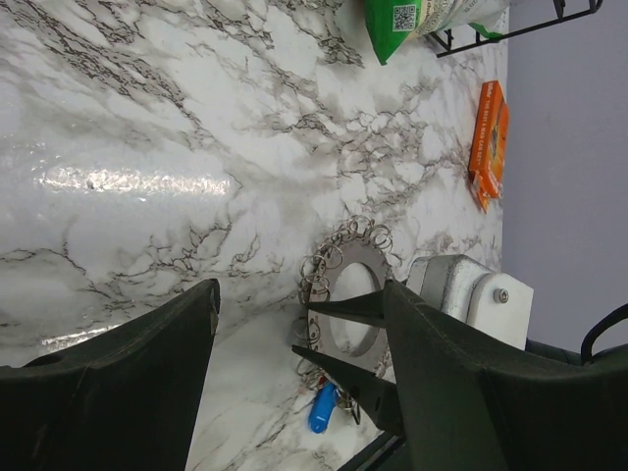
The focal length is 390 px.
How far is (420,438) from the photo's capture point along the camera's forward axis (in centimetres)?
10.1

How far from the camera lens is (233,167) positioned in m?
0.24

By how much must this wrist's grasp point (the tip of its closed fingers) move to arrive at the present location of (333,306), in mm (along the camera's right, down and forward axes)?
(18, 27, 117)

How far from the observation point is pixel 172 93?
211 mm

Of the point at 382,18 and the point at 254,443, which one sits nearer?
the point at 254,443

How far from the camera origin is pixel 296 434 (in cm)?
30.5

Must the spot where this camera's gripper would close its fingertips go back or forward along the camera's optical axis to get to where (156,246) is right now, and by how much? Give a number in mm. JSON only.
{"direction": "forward", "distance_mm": 58}

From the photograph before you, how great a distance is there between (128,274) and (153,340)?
0.393ft

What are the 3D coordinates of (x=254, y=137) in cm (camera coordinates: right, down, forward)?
(-4.2, -6.9, 25.9)

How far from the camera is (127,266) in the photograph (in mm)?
195

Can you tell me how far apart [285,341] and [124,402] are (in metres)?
0.22

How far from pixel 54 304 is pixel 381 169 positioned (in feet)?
1.01

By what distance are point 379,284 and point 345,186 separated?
110mm

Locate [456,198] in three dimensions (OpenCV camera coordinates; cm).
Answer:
(20.9, -6.2, 57.2)

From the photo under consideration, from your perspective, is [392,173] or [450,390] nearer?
[450,390]

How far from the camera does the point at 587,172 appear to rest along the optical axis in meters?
0.74

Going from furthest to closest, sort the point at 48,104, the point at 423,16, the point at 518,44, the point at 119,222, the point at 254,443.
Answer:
the point at 518,44
the point at 423,16
the point at 254,443
the point at 119,222
the point at 48,104

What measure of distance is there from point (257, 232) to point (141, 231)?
82 millimetres

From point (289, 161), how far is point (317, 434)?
0.751 ft

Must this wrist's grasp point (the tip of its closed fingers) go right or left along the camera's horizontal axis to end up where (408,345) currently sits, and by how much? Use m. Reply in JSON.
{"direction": "right", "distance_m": 0.034}

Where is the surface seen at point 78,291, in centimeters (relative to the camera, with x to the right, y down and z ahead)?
(-11.1, 2.4, 17.8)

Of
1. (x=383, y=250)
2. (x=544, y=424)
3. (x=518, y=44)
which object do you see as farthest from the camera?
(x=518, y=44)

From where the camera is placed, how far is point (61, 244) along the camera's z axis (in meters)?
0.17

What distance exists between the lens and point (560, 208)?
77.1 cm

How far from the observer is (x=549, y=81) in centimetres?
78.3

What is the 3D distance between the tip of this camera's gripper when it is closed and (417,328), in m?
0.06

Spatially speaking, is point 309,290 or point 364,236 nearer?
point 309,290
